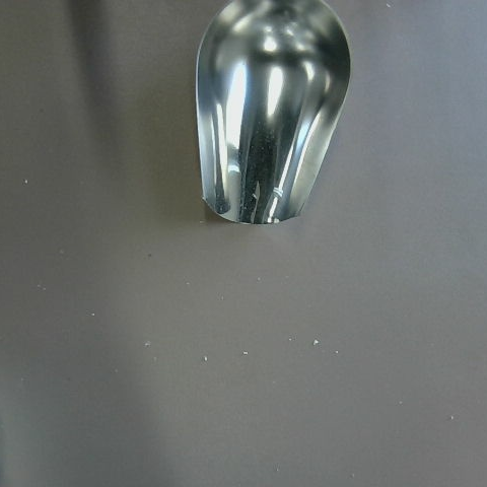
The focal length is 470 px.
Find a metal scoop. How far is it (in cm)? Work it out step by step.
Position in the image: (275, 56)
Edge pixels: (198, 111), (339, 111)
Size in pixels = 339 - 198 = 141 px
Real size ≈ 9.6 cm
Distance = focal length · real size / size in pixels = 470 · 9.6 / 141 = 32.0 cm
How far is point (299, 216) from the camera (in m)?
0.342
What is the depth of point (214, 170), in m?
0.312
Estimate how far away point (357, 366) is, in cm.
35.2
